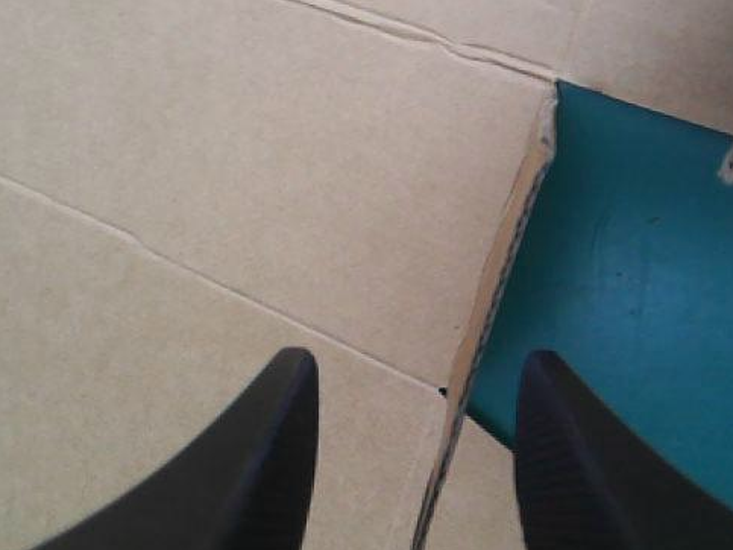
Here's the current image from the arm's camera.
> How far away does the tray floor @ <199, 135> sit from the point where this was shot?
25.4 cm
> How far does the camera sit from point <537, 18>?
19.6 cm
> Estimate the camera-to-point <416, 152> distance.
22.1 cm
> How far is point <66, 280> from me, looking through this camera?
29.8 cm
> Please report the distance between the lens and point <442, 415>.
24.1 cm
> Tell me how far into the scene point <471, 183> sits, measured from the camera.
21.6 cm
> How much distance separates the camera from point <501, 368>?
22.8 cm
